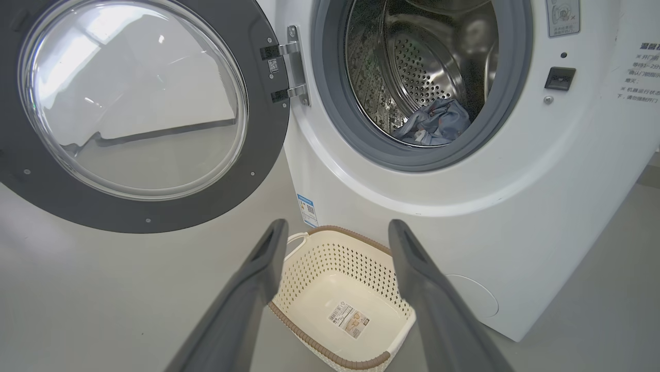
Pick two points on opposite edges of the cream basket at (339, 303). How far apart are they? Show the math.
True size ≈ 22.2 cm
Edge pixels: (315, 353), (371, 240)
Size in the image = √((371 - 315)² + (353 - 240)²) = 126 px
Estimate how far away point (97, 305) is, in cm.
59.8
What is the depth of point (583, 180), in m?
0.243
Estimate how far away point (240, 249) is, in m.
0.701
